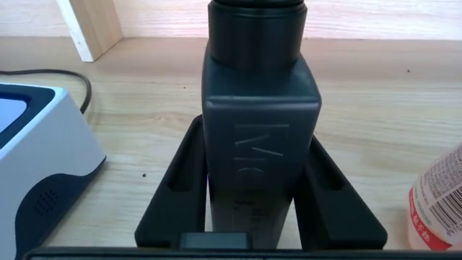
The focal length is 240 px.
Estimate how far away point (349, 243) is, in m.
0.063
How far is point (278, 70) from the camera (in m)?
0.073
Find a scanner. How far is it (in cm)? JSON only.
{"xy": [36, 158], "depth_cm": 12.9}
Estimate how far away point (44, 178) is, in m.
0.134
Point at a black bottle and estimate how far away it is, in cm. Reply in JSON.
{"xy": [258, 123], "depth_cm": 6.9}
